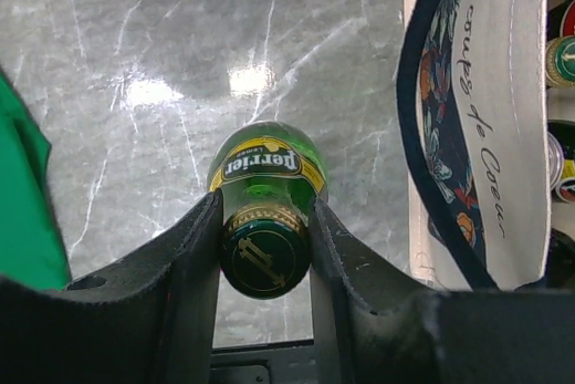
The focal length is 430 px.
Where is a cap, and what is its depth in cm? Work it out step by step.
Location: (267, 245)
Endpoints: (221, 250), (310, 250)
Size in the image = 310 - 221 = 89 px
Actual size: about 1.9 cm
Distance from the camera = focal length * actual size / size in the image = 430 * 1.9 / 89 = 9.2 cm
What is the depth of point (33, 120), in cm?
42.8
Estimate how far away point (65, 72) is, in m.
0.424
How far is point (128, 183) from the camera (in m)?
0.430
